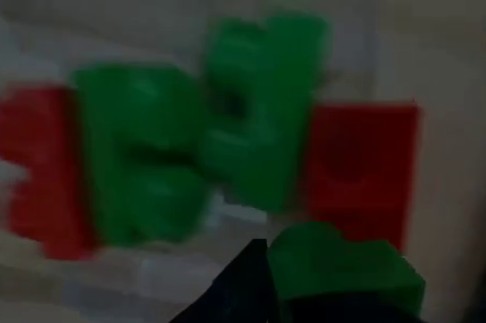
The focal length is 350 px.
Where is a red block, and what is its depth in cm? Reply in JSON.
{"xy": [31, 128], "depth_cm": 12.2}
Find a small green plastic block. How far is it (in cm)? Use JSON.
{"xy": [264, 59], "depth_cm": 10.9}
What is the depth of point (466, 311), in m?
0.17
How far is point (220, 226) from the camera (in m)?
0.16
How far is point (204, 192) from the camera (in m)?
0.13
